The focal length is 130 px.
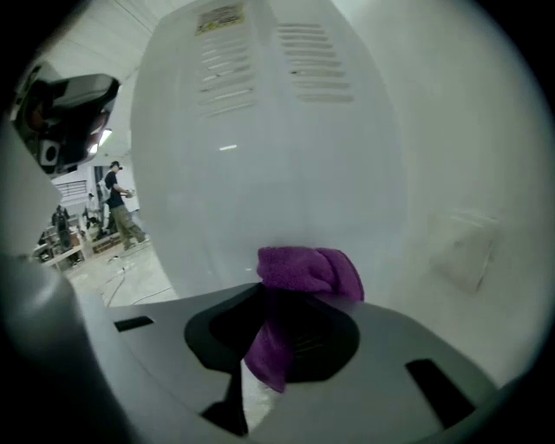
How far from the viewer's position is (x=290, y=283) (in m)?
0.091

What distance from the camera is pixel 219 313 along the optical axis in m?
0.063

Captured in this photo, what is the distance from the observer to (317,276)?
9.5 cm

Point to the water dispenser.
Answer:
(269, 146)

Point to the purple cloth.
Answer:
(308, 270)
